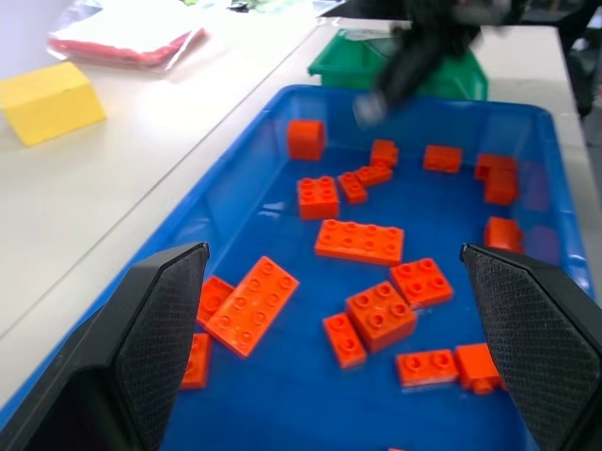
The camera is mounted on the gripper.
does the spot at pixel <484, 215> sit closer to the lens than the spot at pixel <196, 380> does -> no
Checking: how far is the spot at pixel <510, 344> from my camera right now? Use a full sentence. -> Relative to the camera, the spot at pixel <510, 344> sits at a depth of 0.078 m.
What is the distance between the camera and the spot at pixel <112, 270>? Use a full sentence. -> The spot at pixel <112, 270> is at a depth of 0.281 m.
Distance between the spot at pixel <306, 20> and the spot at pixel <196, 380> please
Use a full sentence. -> The segment joining the spot at pixel <306, 20> and the spot at pixel <196, 380> has a length of 0.710 m.
